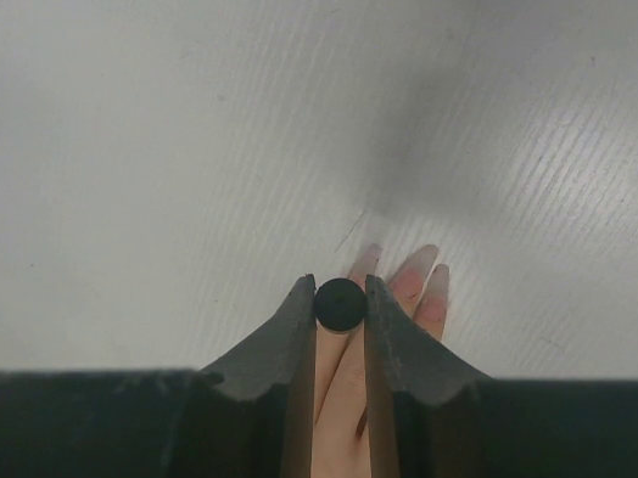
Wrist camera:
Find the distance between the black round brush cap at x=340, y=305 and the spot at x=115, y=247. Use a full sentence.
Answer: Between the black round brush cap at x=340, y=305 and the spot at x=115, y=247, the distance is 6.3 in.
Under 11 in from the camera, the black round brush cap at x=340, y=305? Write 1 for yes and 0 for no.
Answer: 1
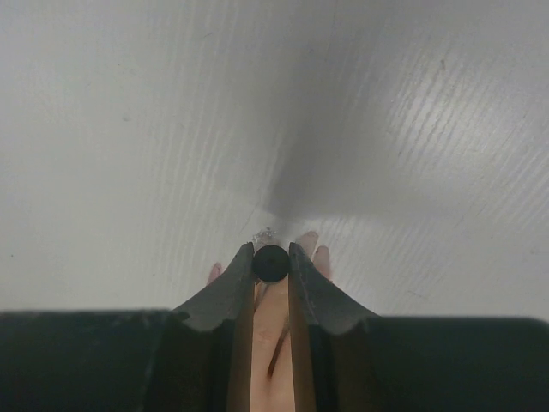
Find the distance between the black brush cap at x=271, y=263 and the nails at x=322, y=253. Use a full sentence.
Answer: Between the black brush cap at x=271, y=263 and the nails at x=322, y=253, the distance is 2.0 in.
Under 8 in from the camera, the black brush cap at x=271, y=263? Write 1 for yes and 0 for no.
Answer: 1
